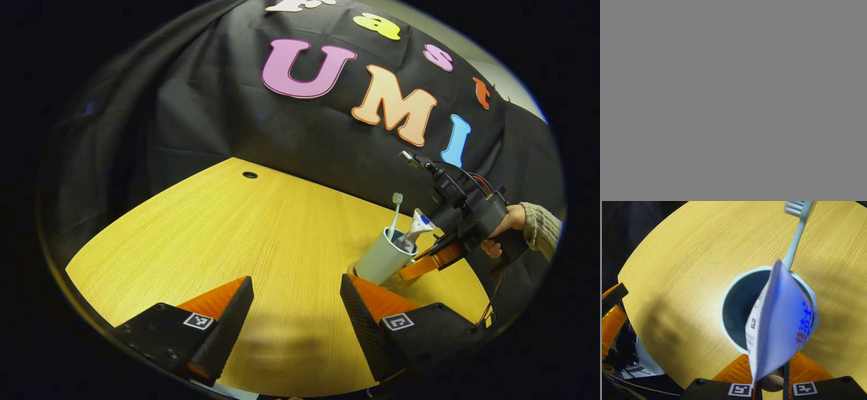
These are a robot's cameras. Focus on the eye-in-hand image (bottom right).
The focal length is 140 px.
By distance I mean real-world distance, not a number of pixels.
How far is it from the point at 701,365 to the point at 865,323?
43.5 cm

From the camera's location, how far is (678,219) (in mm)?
424

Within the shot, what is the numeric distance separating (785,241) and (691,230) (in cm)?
31.8

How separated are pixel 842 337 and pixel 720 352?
0.29 meters

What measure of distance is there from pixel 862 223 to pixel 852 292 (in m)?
0.29

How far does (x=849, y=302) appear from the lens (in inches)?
9.03

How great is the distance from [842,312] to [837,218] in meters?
0.32

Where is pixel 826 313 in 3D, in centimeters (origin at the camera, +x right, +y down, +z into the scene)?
(19.6, 3.8, 24.5)

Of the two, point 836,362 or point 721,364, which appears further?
point 721,364

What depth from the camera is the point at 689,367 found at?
334 mm

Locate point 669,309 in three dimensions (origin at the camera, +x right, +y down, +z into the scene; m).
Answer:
(-0.197, 0.032, 0.374)

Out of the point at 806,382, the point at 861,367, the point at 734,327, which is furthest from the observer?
the point at 861,367

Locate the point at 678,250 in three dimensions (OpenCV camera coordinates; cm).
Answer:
(-19.8, -17.6, 39.6)

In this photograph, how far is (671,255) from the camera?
1.311ft

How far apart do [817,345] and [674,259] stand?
1.578 ft

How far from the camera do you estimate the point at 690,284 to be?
0.36 metres

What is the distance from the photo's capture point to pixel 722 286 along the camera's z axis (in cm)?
32.6

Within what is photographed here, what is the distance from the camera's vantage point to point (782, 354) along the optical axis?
7.2 cm

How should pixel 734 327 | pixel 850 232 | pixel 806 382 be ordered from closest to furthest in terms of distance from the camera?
pixel 806 382 → pixel 734 327 → pixel 850 232

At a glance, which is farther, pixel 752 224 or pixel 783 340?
pixel 752 224

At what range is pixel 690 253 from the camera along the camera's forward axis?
379 mm

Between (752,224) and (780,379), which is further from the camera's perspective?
(752,224)

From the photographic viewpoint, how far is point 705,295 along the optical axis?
0.34m
